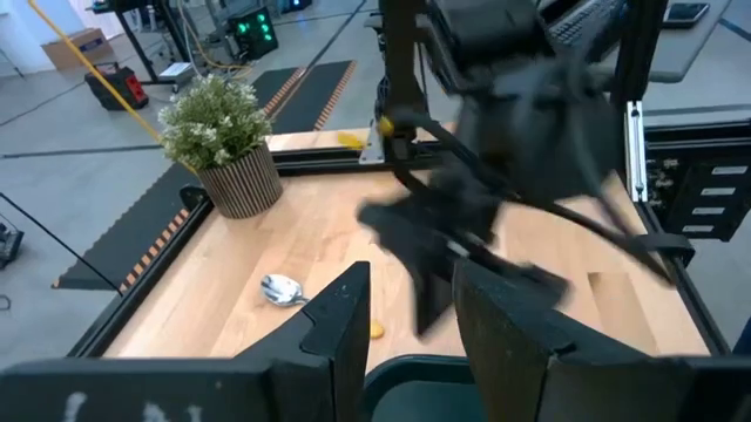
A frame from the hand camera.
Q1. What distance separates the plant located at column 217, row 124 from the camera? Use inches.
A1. 23.0 in

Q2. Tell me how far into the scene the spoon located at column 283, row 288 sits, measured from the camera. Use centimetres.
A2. 52.1 cm

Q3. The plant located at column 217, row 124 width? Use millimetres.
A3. 163 mm

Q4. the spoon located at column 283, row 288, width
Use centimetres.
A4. 5.2 cm

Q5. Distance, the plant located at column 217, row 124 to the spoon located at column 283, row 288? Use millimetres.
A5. 275 mm

